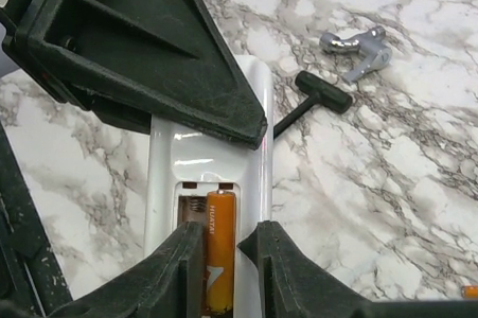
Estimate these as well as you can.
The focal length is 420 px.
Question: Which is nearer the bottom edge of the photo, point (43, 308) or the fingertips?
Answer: point (43, 308)

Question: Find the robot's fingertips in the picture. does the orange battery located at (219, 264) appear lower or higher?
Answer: lower

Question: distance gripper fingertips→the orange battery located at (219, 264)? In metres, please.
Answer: 0.012 m

